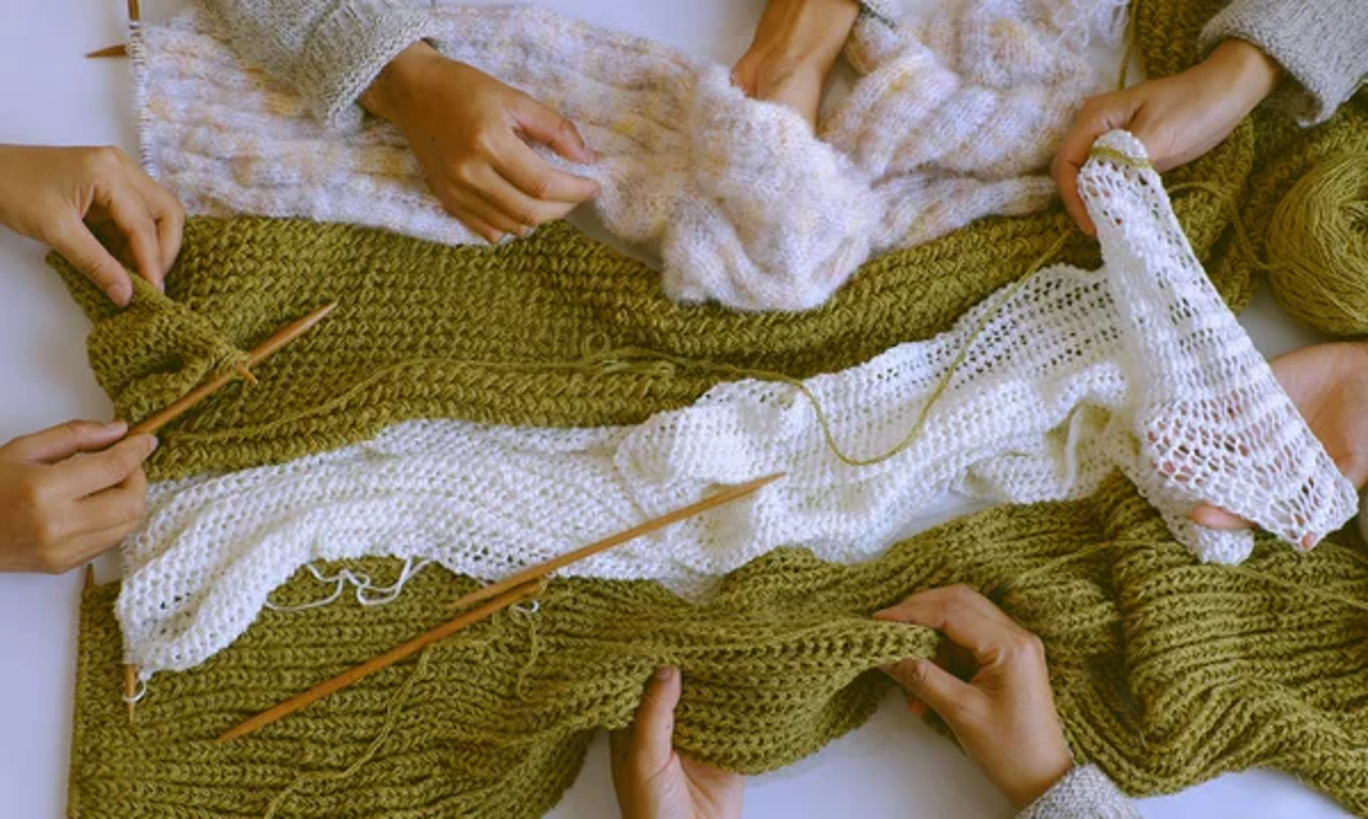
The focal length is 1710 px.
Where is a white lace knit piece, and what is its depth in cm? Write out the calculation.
Position in the image: (986, 443)
Edge pixels: (128, 571), (1268, 370)
Size in the image = √((1268 - 128)² + (571 - 370)²) = 1158 px
True size ≈ 76.0 cm
Depth = focal length · true size / size in the image = 1710 · 76.0 / 1158 = 112.2 cm
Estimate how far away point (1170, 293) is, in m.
1.114
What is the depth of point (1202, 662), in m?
1.101
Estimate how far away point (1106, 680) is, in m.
1.127
